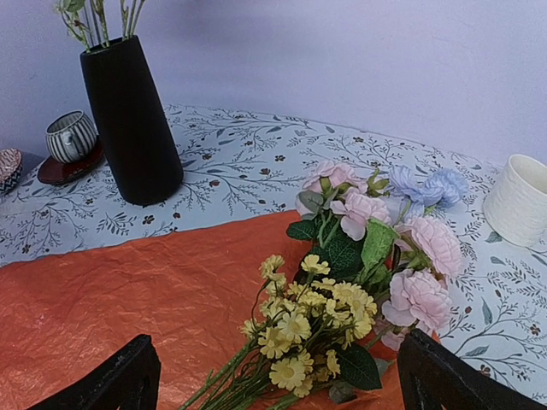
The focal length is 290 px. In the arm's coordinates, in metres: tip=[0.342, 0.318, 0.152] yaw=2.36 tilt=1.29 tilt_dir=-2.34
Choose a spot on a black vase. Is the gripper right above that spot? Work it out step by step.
Black vase: at (135, 137)
Where the gripper would land: (287, 404)
Error right in the picture ≈ -0.165 m
Error up in the picture ≈ 0.249 m
Picture right, in the arm's axes = (cos(yaw), sin(yaw)) = (cos(2.36), sin(2.36)) = (-0.710, 0.704)
Picture up, in the arm's axes = (-sin(yaw), cos(yaw)) = (-0.704, -0.710)
Move = error right × picture right + error up × picture up = -0.165 × (-0.710, 0.704) + 0.249 × (-0.704, -0.710) = (-0.058, -0.293) m
Target = tip + move = (0.342, 0.318) + (-0.058, -0.293) = (0.284, 0.025) m
Distance to move = √((-0.058)² + (-0.293)²) = 0.299 m
Lined up (within 0.02 m)? 0.299 ≥ 0.02, so no
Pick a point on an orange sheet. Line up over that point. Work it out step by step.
Orange sheet: at (183, 288)
Where the gripper would land: (287, 404)
Error right in the picture ≈ -0.102 m
Error up in the picture ≈ 0.117 m
Picture right, in the arm's axes = (cos(yaw), sin(yaw)) = (cos(2.36), sin(2.36)) = (-0.710, 0.704)
Picture up, in the arm's axes = (-sin(yaw), cos(yaw)) = (-0.704, -0.710)
Move = error right × picture right + error up × picture up = -0.102 × (-0.710, 0.704) + 0.117 × (-0.704, -0.710) = (-0.010, -0.155) m
Target = tip + move = (0.342, 0.318) + (-0.010, -0.155) = (0.332, 0.163) m
Distance to move = √((-0.010)² + (-0.155)²) = 0.155 m
Lined up before moving (within 0.02 m)? 0.155 ≥ 0.02, so no
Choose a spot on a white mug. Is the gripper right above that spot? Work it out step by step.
White mug: at (515, 204)
Where the gripper would land: (287, 404)
Error right in the picture ≈ 0.286 m
Error up in the picture ≈ 0.162 m
Picture right, in the arm's axes = (cos(yaw), sin(yaw)) = (cos(2.36), sin(2.36)) = (-0.710, 0.704)
Picture up, in the arm's axes = (-sin(yaw), cos(yaw)) = (-0.704, -0.710)
Move = error right × picture right + error up × picture up = 0.286 × (-0.710, 0.704) + 0.162 × (-0.704, -0.710) = (-0.317, 0.086) m
Target = tip + move = (0.342, 0.318) + (-0.317, 0.086) = (0.025, 0.404) m
Distance to move = √((-0.317)² + 0.086²) = 0.328 m
Lined up (within 0.02 m)? 0.328 ≥ 0.02, so no
